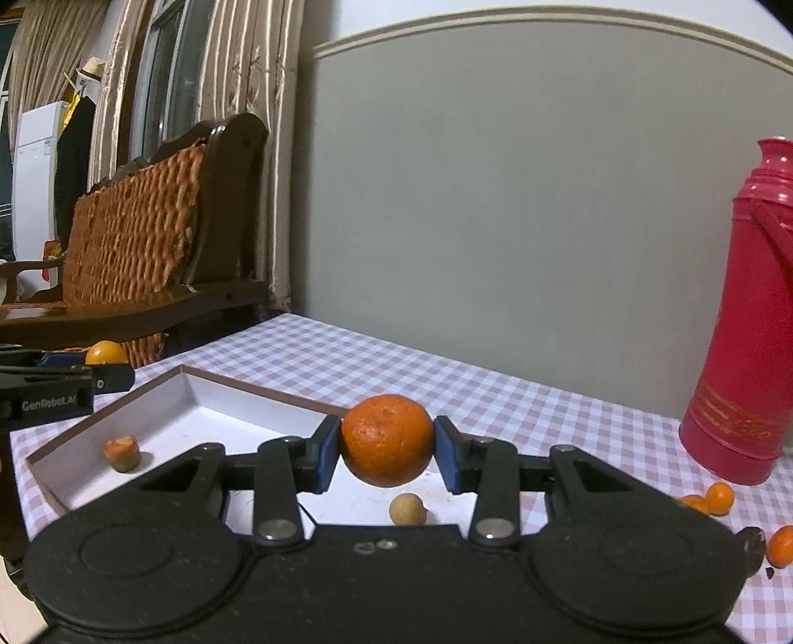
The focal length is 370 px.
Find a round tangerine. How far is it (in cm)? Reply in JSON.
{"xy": [387, 447], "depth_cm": 12.0}
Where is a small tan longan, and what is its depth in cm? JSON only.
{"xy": [407, 509], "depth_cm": 22.7}
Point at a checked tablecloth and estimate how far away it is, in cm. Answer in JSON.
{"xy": [496, 392], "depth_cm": 44.4}
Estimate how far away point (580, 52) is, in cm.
34.5
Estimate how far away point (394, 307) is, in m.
0.627
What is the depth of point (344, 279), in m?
0.674
